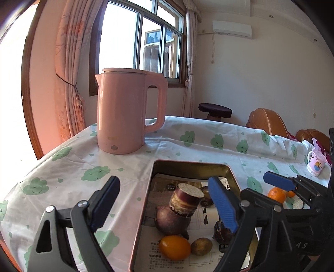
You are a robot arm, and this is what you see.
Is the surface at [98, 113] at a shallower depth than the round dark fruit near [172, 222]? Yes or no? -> no
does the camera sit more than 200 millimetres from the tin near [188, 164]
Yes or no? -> yes
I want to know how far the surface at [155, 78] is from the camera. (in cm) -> 29.4
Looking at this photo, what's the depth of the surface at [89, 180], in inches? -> 8.9
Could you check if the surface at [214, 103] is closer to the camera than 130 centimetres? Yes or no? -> no
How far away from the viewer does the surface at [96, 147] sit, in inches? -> 13.0
